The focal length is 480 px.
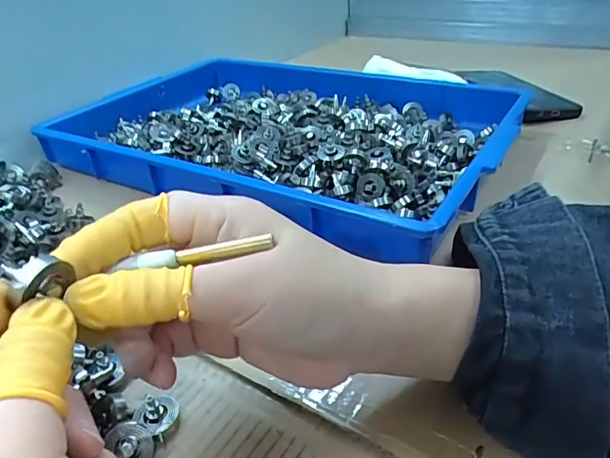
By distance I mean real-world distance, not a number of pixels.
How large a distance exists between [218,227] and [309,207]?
0.462 feet

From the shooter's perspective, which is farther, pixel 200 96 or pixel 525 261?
pixel 200 96

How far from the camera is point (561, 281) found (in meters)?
0.22

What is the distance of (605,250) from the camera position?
0.25 meters

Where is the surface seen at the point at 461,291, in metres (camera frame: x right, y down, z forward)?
(0.069, 0.027, 0.213)

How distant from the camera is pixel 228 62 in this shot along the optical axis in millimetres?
656

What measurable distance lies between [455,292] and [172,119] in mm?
374

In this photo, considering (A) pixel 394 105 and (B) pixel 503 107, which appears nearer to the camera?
(B) pixel 503 107

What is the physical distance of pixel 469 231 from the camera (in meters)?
0.28

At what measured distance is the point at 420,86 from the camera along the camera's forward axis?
1.719 feet

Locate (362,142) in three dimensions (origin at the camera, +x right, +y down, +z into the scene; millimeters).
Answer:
(50, -76, 423)

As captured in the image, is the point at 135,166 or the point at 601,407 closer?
the point at 601,407

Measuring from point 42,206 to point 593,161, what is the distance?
49.5 centimetres

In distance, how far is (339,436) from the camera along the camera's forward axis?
0.748 ft

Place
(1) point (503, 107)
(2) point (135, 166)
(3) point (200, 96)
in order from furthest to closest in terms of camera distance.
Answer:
(3) point (200, 96), (1) point (503, 107), (2) point (135, 166)

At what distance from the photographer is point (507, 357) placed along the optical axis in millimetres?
197

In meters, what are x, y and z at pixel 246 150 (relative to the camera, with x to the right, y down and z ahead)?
(-0.049, -0.066, 0.408)

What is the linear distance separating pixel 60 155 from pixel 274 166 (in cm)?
25.0

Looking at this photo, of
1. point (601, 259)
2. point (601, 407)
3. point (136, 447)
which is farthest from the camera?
point (601, 259)

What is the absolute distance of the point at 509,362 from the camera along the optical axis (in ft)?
0.65

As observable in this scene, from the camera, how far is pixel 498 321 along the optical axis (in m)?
0.20

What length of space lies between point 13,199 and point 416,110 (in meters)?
0.40

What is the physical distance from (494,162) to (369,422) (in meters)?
0.22
